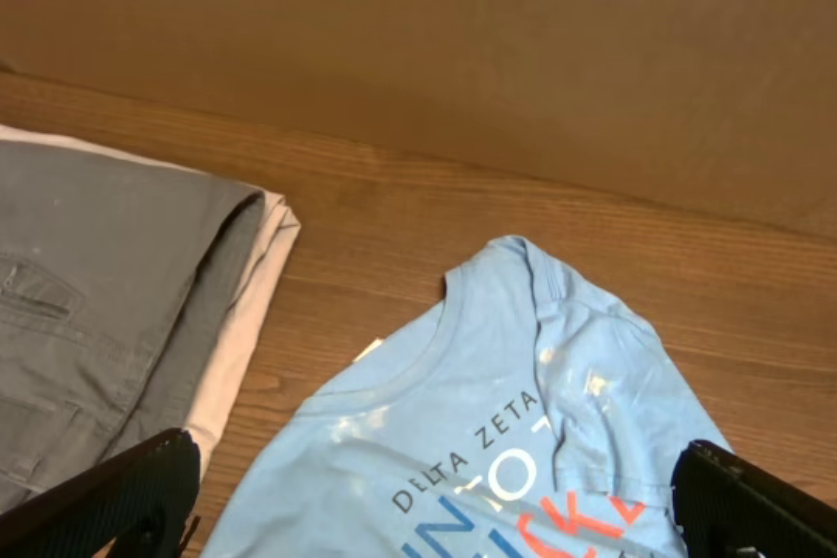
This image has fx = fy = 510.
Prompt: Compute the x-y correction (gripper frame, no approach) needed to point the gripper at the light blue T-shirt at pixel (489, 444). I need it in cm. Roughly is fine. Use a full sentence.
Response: The in-plane displacement from the gripper axis to the light blue T-shirt at pixel (489, 444) amounts to 4 cm to the right and 22 cm down.

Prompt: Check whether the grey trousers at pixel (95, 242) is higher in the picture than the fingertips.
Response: Yes.

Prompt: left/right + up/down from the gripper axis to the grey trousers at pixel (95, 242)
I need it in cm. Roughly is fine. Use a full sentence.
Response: The in-plane displacement from the gripper axis to the grey trousers at pixel (95, 242) amounts to 25 cm to the left and 6 cm down.

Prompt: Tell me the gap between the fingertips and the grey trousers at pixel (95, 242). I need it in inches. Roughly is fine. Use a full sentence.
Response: From the end effector fingertips to the grey trousers at pixel (95, 242) it is 15 in.

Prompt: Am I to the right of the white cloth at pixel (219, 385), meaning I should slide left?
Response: yes

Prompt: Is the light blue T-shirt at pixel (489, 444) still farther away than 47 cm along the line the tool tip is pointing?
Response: no

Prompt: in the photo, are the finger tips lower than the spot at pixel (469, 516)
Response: No.

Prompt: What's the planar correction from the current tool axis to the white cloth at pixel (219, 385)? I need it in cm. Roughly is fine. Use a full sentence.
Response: In gripper coordinates, pointing the fingers straight at the white cloth at pixel (219, 385) calls for a shift of 17 cm to the left and 17 cm down.

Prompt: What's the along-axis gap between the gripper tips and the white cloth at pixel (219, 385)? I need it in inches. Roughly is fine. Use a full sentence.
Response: Moving straight along its axis, the tool tip reaches the level of the white cloth at pixel (219, 385) after 9 in.

